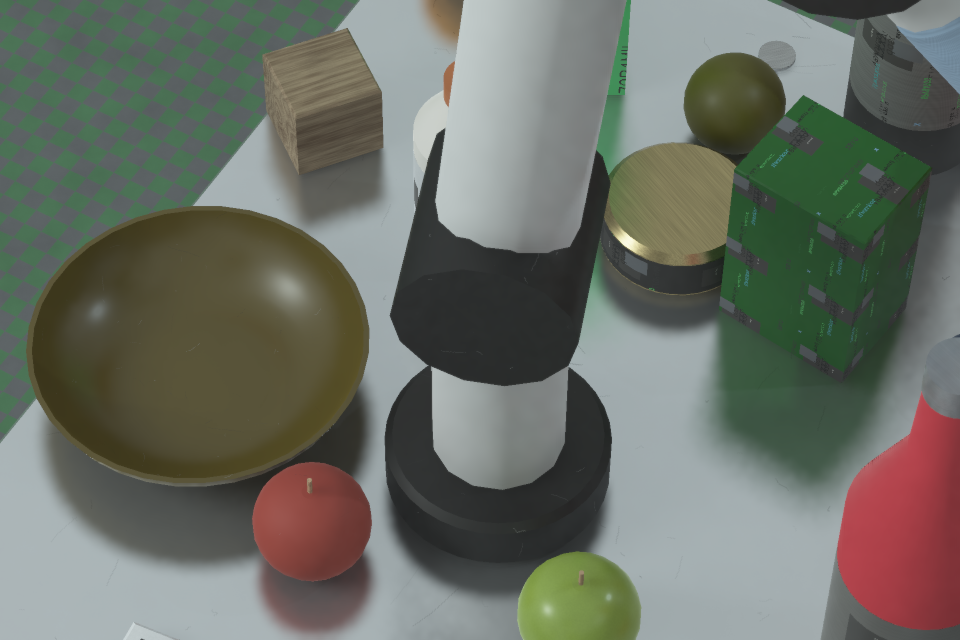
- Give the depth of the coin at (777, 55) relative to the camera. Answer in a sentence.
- I'd say 185 cm.
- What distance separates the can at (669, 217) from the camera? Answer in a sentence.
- That's 174 cm.
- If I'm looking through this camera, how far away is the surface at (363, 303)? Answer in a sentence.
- I'd estimate 170 cm.
